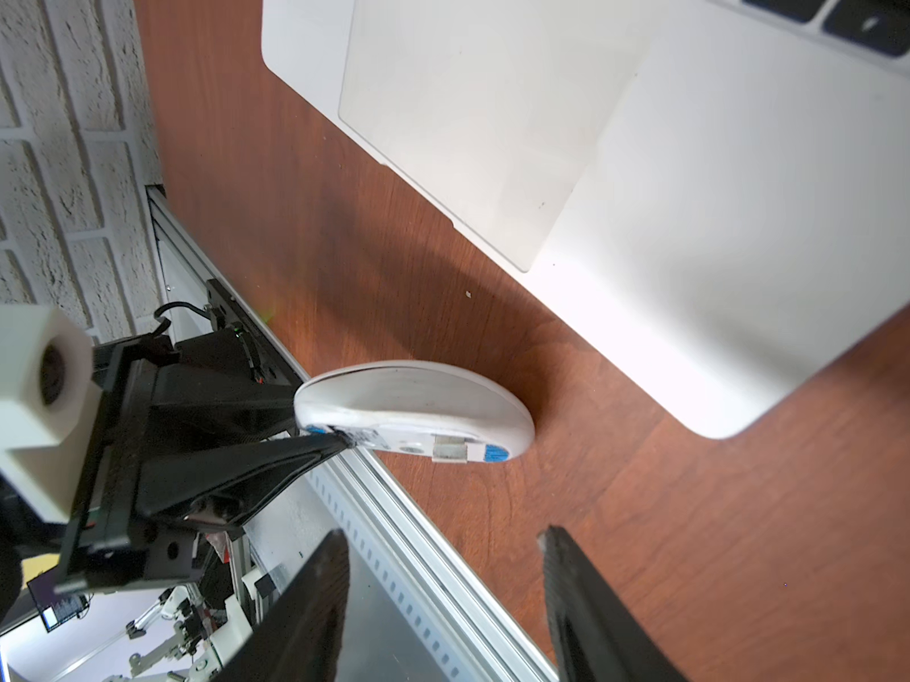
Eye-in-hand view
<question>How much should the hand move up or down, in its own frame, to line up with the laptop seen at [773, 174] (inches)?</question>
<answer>You'd move 3.1 inches up.</answer>
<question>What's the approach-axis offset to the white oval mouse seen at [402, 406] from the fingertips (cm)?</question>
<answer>That'd be 6.2 centimeters.</answer>
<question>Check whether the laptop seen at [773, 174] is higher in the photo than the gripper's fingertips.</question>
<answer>Yes.</answer>
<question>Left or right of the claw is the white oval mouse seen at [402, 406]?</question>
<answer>Left, as far as I can tell.</answer>
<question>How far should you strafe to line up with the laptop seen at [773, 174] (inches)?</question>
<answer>Should be 3.3 inches right.</answer>
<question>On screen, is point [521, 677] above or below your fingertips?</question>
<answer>Point [521, 677] appears below the fingertips in the photo.</answer>
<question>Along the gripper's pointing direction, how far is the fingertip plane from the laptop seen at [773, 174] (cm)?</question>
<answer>4.4 centimeters along the approach axis.</answer>
